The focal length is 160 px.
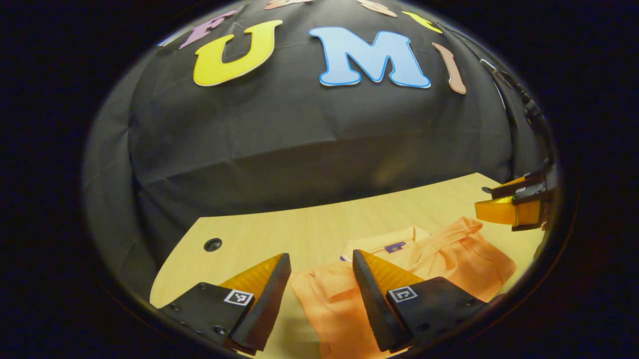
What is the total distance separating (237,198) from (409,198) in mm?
507

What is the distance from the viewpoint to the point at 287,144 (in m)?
0.38

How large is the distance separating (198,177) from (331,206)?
1.419 feet

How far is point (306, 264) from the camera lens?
25.1 cm

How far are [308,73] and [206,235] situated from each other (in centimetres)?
57.5

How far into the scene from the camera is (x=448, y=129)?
375 millimetres

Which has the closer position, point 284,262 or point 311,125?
point 284,262

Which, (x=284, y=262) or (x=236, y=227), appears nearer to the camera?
(x=284, y=262)

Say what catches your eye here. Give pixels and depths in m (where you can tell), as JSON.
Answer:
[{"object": "wooden tabletop", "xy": [299, 232], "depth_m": 0.342}, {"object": "orange shirt", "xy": [449, 257]}]

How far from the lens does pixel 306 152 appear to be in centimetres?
39.1

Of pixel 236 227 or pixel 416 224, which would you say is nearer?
pixel 416 224

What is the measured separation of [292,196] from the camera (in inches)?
17.36

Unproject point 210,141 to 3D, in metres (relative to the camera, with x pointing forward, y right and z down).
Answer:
(0.371, -0.318, -0.140)

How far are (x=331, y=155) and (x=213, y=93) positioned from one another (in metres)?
0.41

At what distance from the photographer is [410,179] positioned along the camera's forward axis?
437 mm

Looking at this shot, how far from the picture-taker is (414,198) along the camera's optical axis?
39.9 centimetres

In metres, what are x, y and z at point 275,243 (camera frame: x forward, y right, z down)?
(0.311, -0.093, 0.146)

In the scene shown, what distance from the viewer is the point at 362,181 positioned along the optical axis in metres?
0.43
